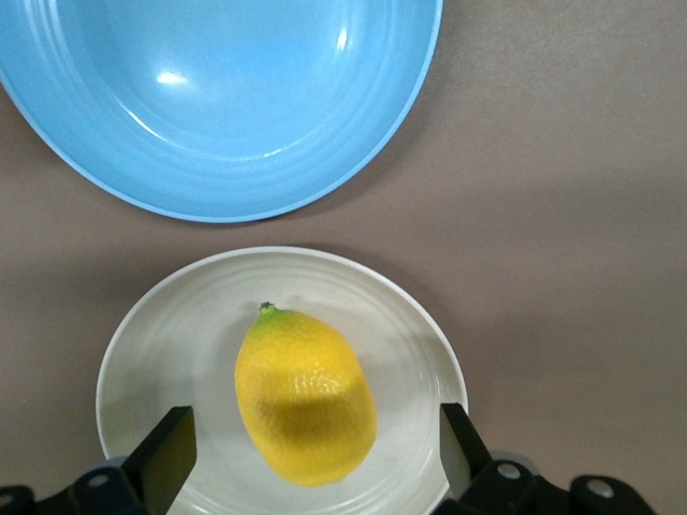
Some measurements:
What's the range from the camera to the lemon near (x=304, y=396), in millimetres? Roughly is fine. Answer in JSON.
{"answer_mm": 173}

How far is pixel (x=396, y=217) from me, looking through this camera, in millimetres? Roughly is fine. Answer in JSON.
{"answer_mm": 215}

Please determine whether pixel (x=464, y=53) is closer to the camera than pixel (x=537, y=346). Answer in JSON.
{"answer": true}

What is the distance between the camera and pixel (x=408, y=140), in millimetres? Roughly is fine. Answer in JSON.
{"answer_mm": 206}

How far do you reckon pixel (x=408, y=140) is from the lemon near (x=304, y=396), in millimetres? Roughly is fine. Answer in JSON.
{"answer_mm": 130}

What's the range from the camera to pixel (x=376, y=89), in millimetres? Roughly is fine. Answer in JSON.
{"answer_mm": 188}

Compute the norm of the vector from pixel (x=464, y=53) to pixel (x=396, y=217). Give it in millimetres. Roughly is fine. Answer in JSON.
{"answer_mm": 84}

